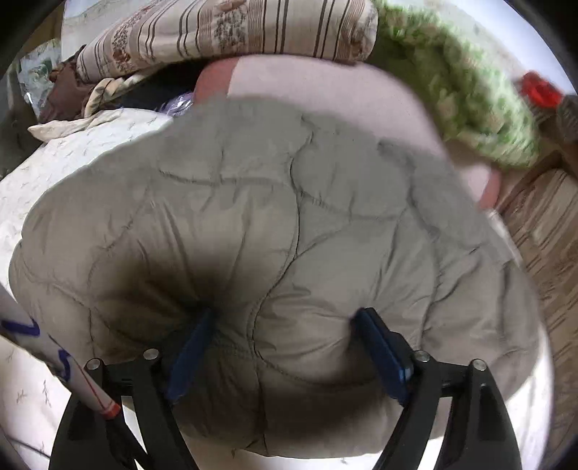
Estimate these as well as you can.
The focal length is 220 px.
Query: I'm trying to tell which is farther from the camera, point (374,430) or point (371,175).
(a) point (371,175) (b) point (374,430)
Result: a
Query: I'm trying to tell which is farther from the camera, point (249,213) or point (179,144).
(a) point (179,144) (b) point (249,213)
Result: a
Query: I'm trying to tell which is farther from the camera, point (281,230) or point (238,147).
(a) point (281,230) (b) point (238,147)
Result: b
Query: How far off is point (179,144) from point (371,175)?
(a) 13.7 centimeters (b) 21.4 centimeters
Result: a
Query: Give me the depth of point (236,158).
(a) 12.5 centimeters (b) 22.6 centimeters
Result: a
